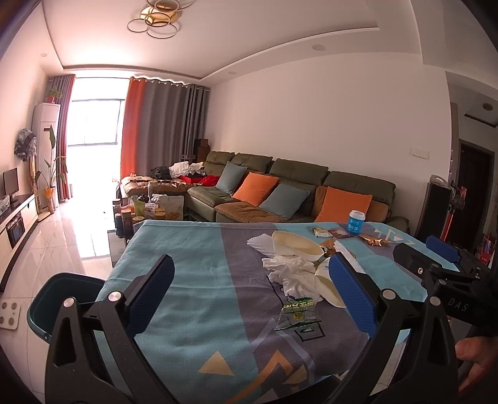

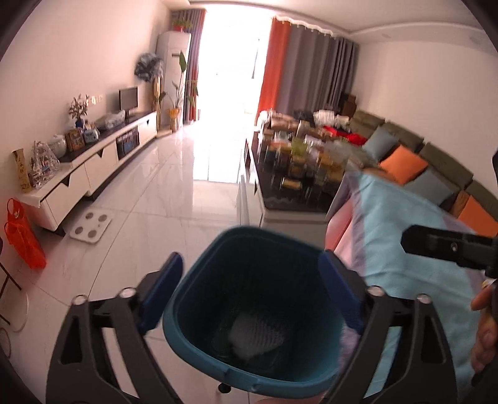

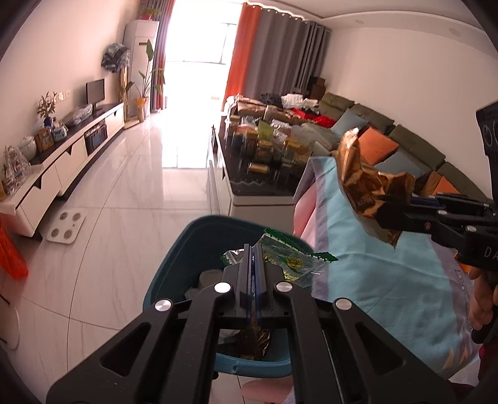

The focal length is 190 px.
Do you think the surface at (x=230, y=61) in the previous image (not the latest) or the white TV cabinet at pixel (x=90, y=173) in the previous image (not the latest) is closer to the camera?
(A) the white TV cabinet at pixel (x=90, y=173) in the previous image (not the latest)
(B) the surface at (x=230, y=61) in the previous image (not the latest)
A
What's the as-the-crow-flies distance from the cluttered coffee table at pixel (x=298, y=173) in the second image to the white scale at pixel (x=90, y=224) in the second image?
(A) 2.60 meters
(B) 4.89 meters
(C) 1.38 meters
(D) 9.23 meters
C
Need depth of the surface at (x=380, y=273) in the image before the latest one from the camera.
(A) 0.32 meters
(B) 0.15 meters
B
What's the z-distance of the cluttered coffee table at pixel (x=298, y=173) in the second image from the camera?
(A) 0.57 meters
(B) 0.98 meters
B
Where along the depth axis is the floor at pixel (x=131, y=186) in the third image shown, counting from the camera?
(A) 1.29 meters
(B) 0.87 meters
A
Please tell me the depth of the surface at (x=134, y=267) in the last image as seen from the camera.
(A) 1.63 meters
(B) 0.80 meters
B
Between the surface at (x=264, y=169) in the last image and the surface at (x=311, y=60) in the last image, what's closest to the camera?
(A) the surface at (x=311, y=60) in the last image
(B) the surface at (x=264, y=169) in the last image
B
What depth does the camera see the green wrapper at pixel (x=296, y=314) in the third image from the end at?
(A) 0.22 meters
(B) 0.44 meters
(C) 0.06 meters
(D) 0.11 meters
A
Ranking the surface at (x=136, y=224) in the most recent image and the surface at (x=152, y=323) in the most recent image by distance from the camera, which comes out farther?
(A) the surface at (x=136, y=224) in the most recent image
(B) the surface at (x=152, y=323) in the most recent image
A
